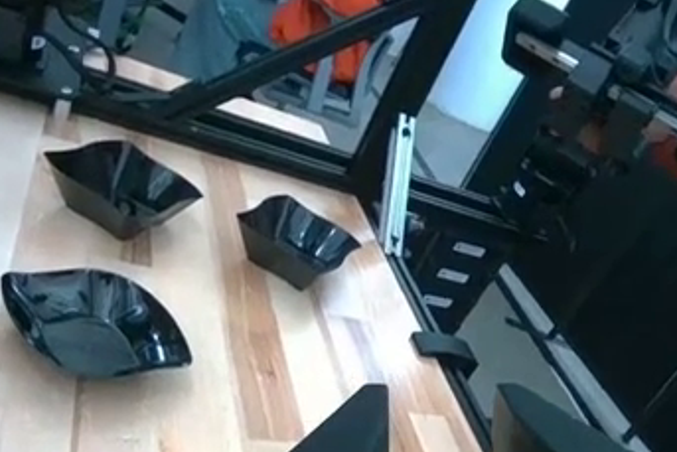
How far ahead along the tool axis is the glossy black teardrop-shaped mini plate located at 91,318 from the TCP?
242 millimeters
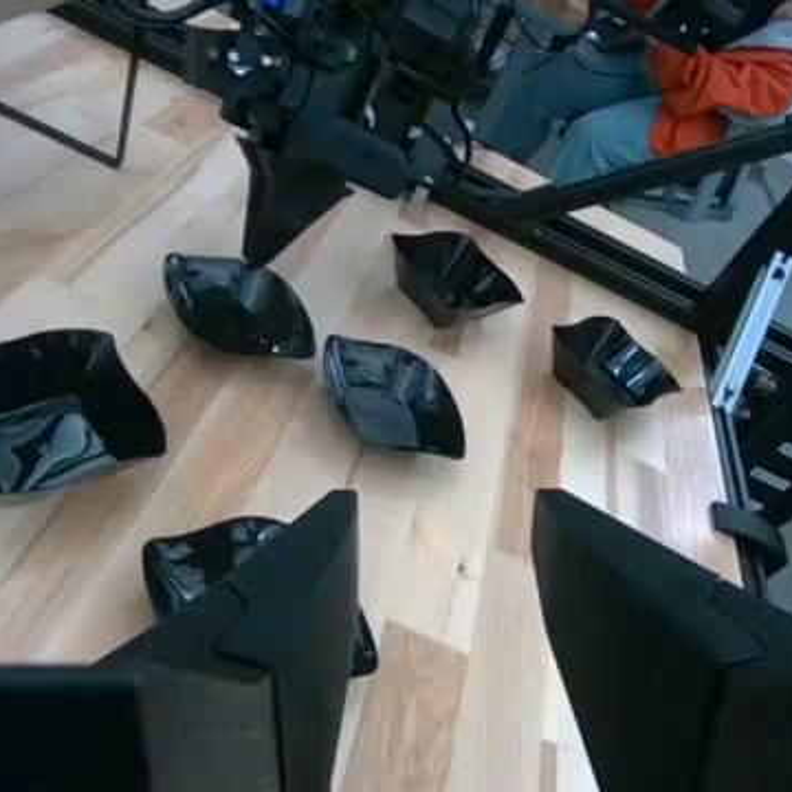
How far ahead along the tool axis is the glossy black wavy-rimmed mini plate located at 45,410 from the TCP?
238 millimeters
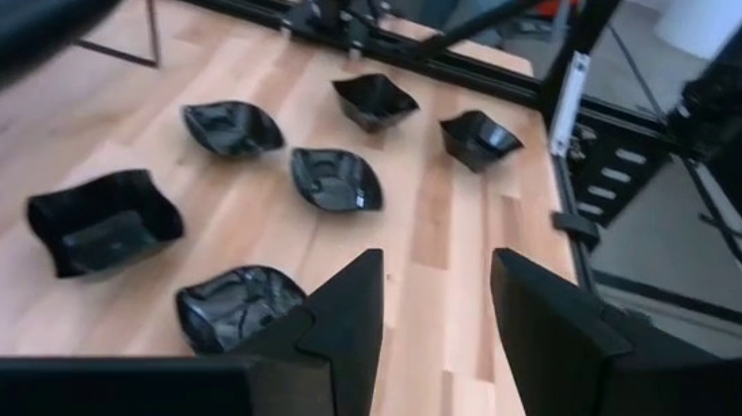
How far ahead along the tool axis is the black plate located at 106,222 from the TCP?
232 millimeters
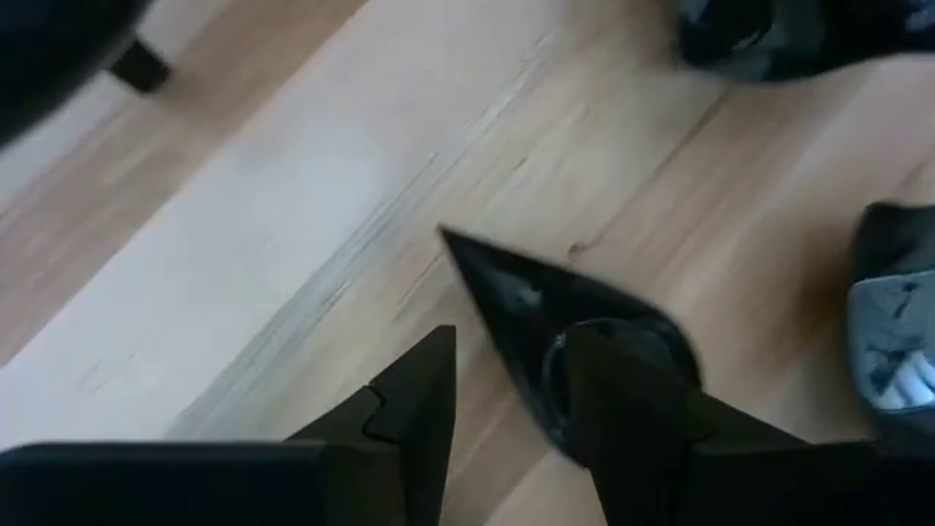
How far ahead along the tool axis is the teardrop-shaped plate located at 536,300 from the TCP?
13 millimeters
